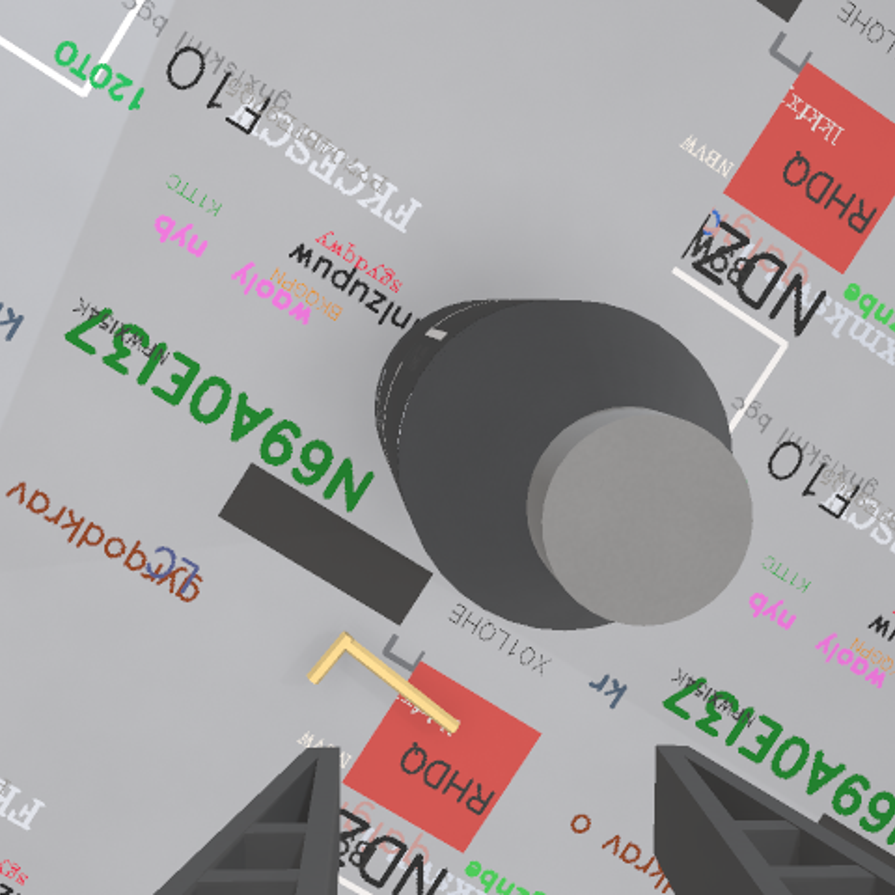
- How far are the tips of the gripper jaws from the hex key?
- 8.5 inches.
- Would the gripper still be short of the bottle after advancing 2.9 inches in the direction it points?
- No.
- Tell me the horizontal and vertical moves to align the end effector with the bottle.
- Right by 0.7 inches, up by 1.2 inches.
- How far forward along the gripper's axis does the spot at (x=45, y=605) sit relative to the gripper's fingertips?
- 8.3 inches.
- The gripper must shift which way to line up with the spot at (x=45, y=605), left or right?
- Left.
